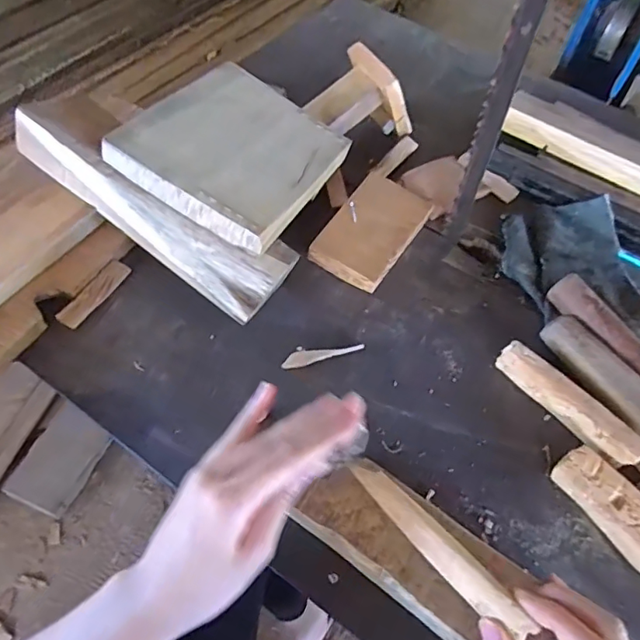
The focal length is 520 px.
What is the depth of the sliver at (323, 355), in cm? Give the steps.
Opposite edges: (281, 366), (363, 343)
Real size ≈ 6.8 cm
Size in pixels = √((363 − 281)² + (366 − 343)²) = 85 px
Distance from the camera = focal length × real size ÷ size in pixels = 520 × 6.8 ÷ 85 = 41.6 cm
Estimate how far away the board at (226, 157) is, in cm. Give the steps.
Opposite edges: (134, 116), (292, 221)
Real size ≈ 16.1 cm
Size in pixels = √((292 − 134)² + (221 − 116)²) = 190 px
Distance from the camera = focal length × real size ÷ size in pixels = 520 × 16.1 ÷ 190 = 44.1 cm
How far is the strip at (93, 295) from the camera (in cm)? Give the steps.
Opposite edges: (62, 324), (124, 264)
Real size ≈ 7.1 cm
Size in pixels = √((124 − 62)² + (324 − 264)²) = 86 px
Distance from the camera = focal length × real size ÷ size in pixels = 520 × 7.1 ÷ 86 = 42.9 cm
